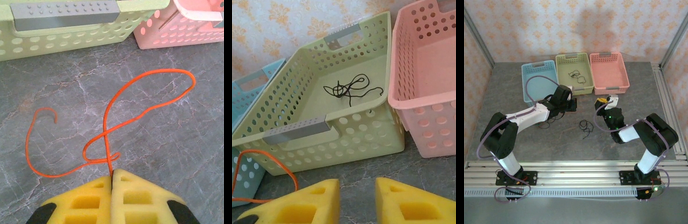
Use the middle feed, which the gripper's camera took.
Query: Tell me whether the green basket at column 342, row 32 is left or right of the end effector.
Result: left
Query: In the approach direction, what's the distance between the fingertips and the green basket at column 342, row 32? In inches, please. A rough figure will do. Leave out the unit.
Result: 16
